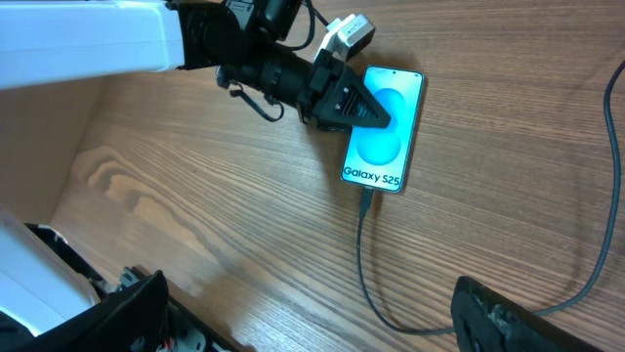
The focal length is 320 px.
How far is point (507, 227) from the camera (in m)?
0.30
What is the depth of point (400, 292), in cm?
33.3
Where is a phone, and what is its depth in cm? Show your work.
Position in the image: (378, 147)
Opposite edges: (370, 187), (397, 70)
Size in pixels = sqrt((397 - 370)^2 + (187 - 70)^2) = 120 px
True size ≈ 14.4 cm
Depth = focal length * true size / size in pixels = 320 * 14.4 / 120 = 38.4 cm
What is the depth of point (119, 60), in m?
0.25
